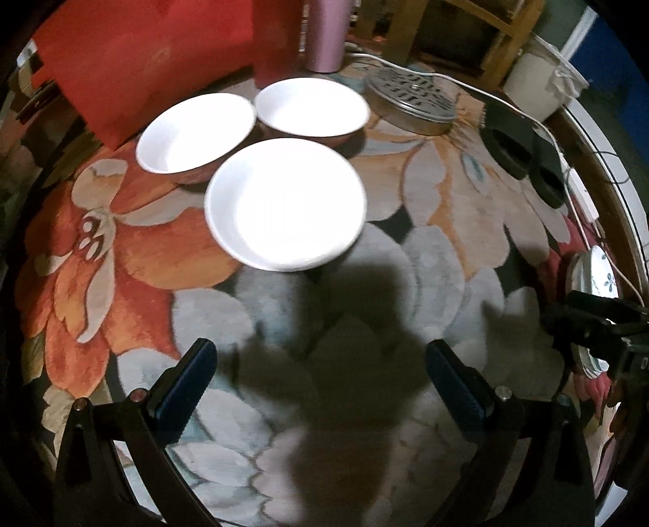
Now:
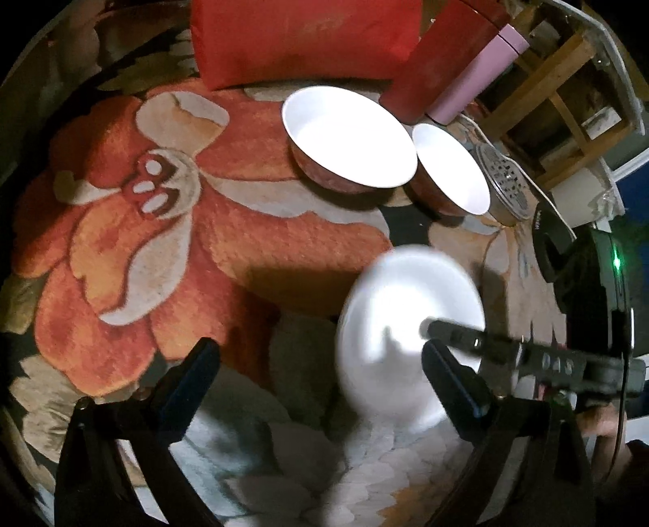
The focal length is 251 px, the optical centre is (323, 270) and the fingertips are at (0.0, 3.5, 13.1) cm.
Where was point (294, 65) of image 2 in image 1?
[160, 100]
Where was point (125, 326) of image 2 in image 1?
[90, 340]
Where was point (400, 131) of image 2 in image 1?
[238, 105]
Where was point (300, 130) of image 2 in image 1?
[168, 152]
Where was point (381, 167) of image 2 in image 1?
[225, 139]
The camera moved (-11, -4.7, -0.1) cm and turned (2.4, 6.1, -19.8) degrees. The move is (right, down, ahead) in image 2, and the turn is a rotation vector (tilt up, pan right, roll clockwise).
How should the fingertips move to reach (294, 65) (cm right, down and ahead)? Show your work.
Same point in image 1: (160, 100)
Lens distortion: too large to triangulate
Estimated depth ≈ 20.2 cm
Right of the camera ≈ -3.2 cm
Down from the camera ≈ -22.1 cm
Offset = (right, down, depth) - fingertips = (-3.2, -22.1, 20.2) - (0.0, 3.5, 13.1) = (-3.2, -25.6, 7.1) cm
Between the fingers? no
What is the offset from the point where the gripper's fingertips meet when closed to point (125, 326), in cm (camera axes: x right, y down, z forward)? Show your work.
Same point in image 1: (90, 340)
Lens distortion: too large to triangulate
Estimated depth ≈ 12.4 cm
Right of the camera ≈ -13.1 cm
Down from the camera ≈ 3.7 cm
Offset = (right, down, depth) - fingertips = (-13.1, 3.7, 12.4) - (0.0, 3.5, 13.1) = (-13.1, 0.2, -0.7) cm
Between the fingers? no
